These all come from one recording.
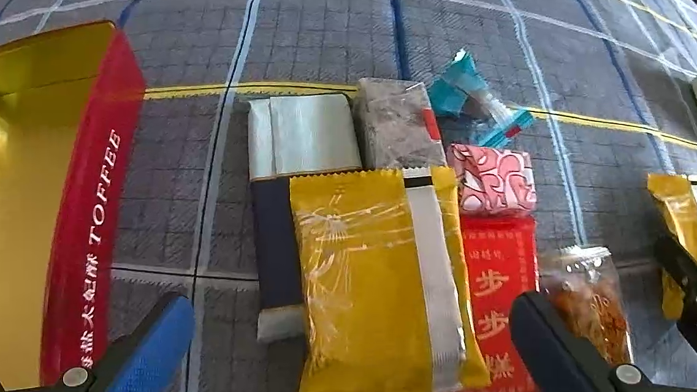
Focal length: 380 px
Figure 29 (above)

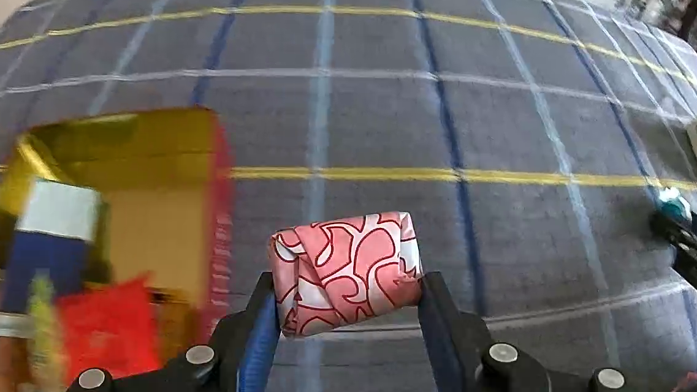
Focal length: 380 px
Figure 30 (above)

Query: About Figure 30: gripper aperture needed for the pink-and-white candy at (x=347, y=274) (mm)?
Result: roughly 32 millimeters
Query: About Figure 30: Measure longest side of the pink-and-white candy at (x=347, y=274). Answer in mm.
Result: roughly 45 millimeters
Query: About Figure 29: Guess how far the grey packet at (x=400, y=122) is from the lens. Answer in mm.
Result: roughly 179 millimeters
